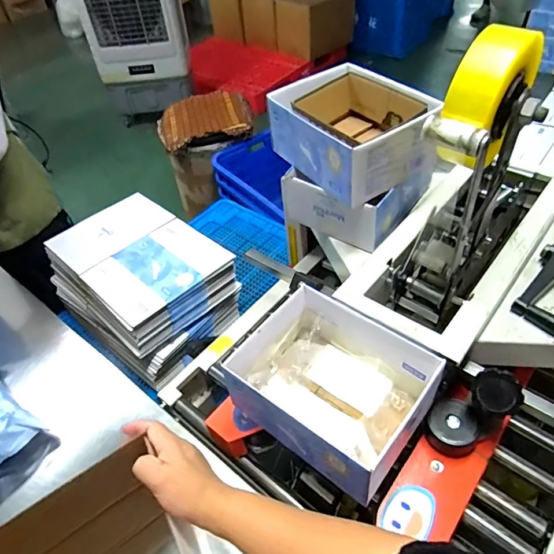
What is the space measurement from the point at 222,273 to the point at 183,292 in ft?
0.396

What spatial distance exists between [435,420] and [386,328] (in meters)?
0.162

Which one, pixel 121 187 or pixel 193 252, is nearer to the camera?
pixel 193 252

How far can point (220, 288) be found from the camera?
1.125 metres

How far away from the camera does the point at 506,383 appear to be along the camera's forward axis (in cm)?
60.0

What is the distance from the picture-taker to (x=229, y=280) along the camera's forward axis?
1137 mm

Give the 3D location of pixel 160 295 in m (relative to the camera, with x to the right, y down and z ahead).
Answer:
(-0.269, 0.043, 1.005)

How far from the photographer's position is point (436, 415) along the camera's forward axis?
2.218 ft

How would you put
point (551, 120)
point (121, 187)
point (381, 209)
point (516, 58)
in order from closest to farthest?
point (516, 58), point (381, 209), point (551, 120), point (121, 187)

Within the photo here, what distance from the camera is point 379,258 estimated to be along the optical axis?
75.0 centimetres

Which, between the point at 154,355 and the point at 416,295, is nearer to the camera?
the point at 416,295

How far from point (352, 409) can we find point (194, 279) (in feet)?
1.756

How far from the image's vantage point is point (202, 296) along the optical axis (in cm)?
107.7

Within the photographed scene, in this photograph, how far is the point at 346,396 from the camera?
669 millimetres

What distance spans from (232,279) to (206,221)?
1.627 ft

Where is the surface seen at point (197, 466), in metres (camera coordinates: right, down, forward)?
(-0.081, 0.194, 0.446)

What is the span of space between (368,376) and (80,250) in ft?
2.625

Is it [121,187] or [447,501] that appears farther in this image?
[121,187]

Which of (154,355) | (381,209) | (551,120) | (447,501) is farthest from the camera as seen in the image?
(551,120)

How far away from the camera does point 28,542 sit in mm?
447

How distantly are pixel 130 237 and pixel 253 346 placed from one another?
0.640 meters

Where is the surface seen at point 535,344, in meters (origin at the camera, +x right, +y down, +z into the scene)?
(0.384, 0.101, 0.647)

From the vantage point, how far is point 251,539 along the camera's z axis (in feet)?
1.310
